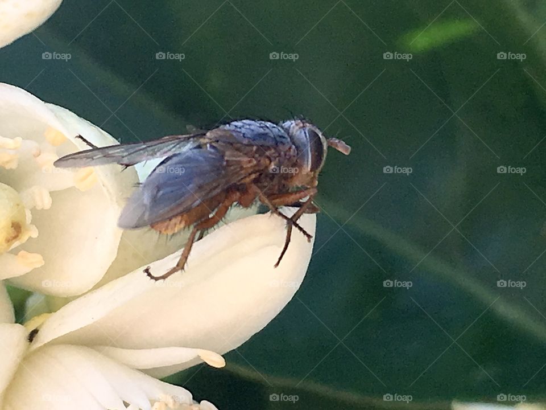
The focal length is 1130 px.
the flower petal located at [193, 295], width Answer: 0.004 meters
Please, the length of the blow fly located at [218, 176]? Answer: 0.012 meters
